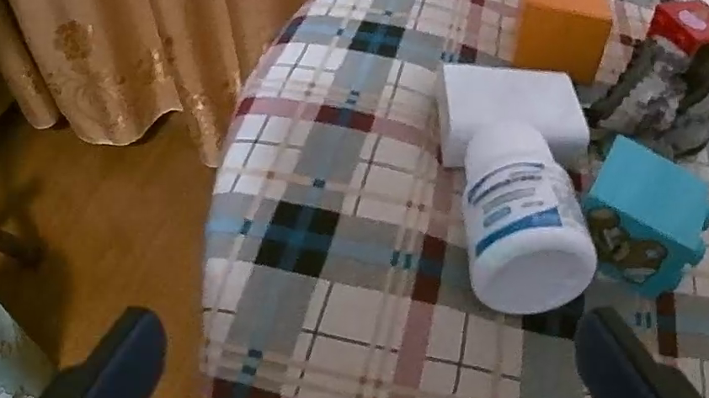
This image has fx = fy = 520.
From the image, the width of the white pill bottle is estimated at 3.3cm.
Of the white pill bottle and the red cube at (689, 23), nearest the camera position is the white pill bottle.
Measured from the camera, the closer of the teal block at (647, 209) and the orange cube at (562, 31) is the teal block.
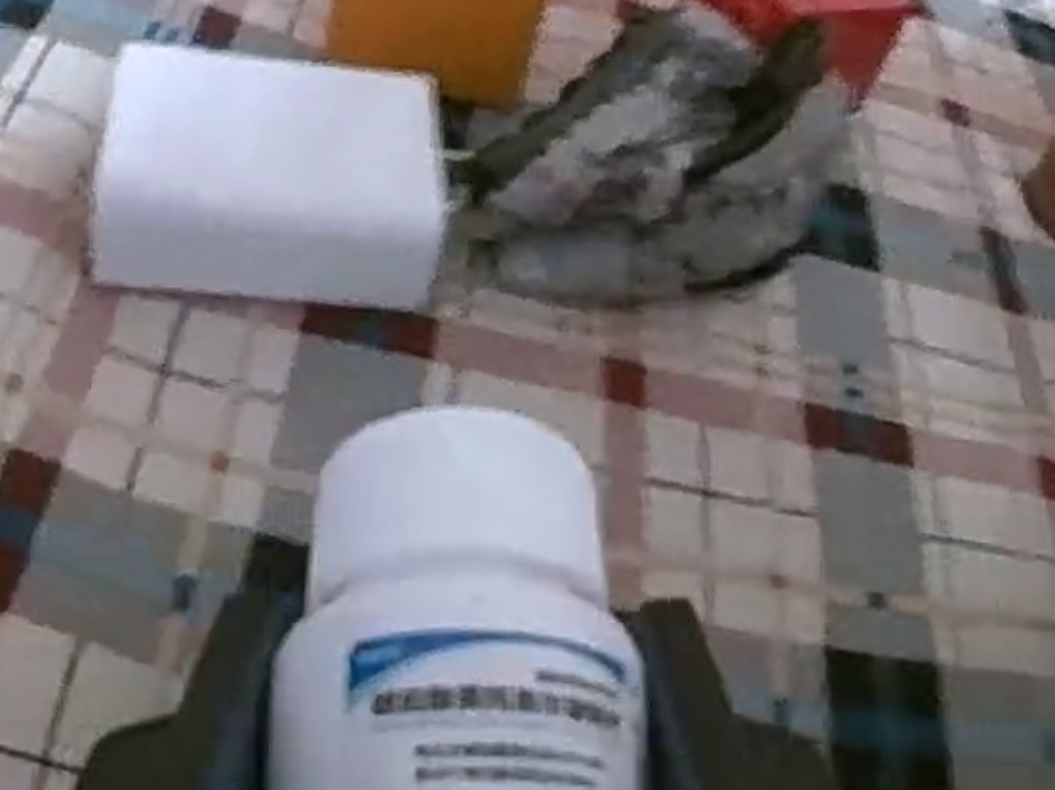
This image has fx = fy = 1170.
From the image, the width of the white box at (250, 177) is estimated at 5.2cm.
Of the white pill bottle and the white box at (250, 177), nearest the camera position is the white pill bottle.
